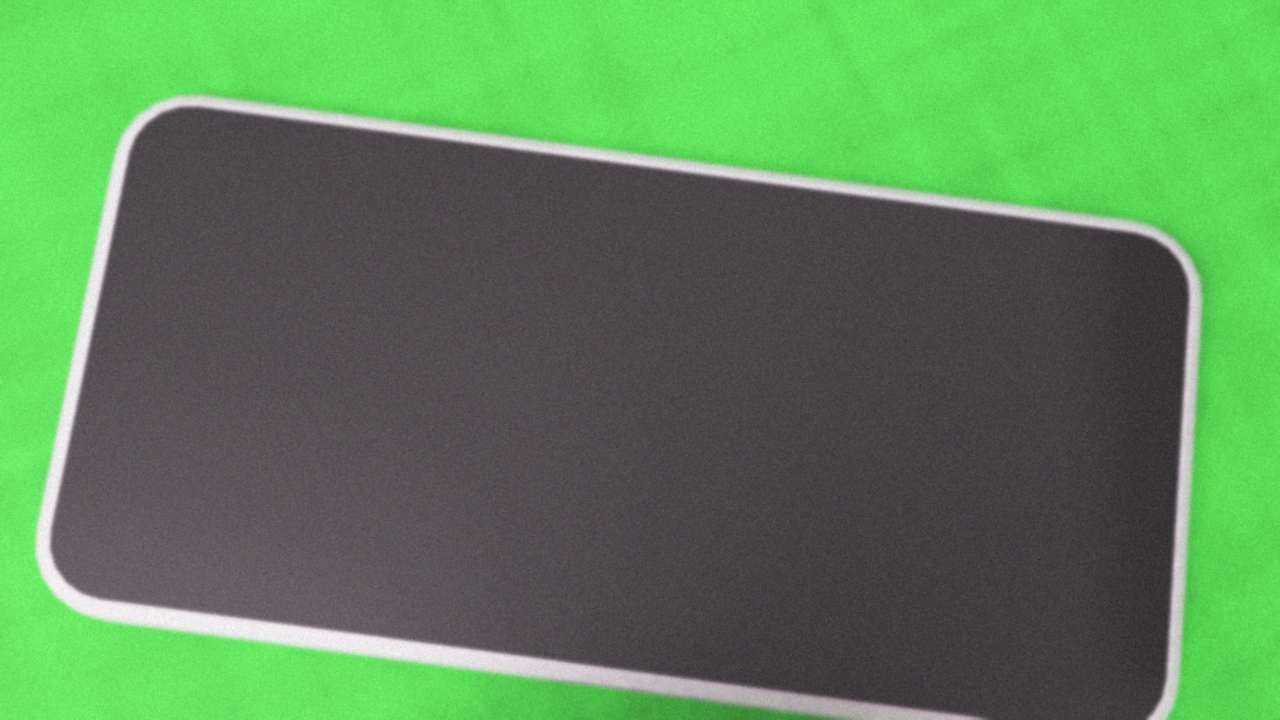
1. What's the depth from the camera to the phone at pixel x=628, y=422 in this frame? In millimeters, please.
about 269 mm
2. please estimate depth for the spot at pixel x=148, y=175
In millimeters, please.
about 275 mm
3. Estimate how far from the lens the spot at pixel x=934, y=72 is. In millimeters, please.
about 292 mm
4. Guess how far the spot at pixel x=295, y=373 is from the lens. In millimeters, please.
about 269 mm
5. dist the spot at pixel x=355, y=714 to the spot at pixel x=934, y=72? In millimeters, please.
about 127 mm
